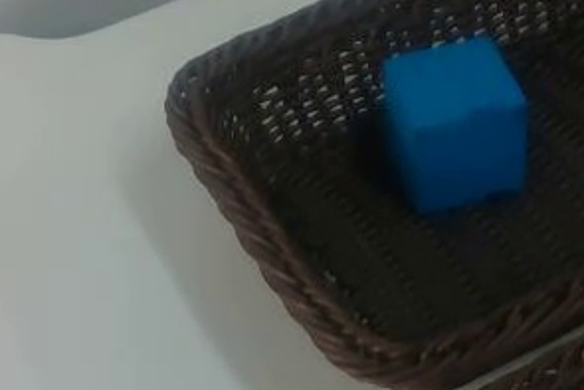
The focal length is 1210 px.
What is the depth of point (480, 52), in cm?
52.5
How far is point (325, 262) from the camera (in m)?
0.529
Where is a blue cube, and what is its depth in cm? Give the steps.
Position in the image: (456, 123)
Edges: (439, 44), (476, 202)
Size in the image = sqrt((476 - 439)^2 + (202 - 44)^2) = 162 px
Physical size: about 7.0 cm
Depth = focal length * physical size / size in the image = 1210 * 7.0 / 162 = 52.3 cm
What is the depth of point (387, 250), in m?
0.532
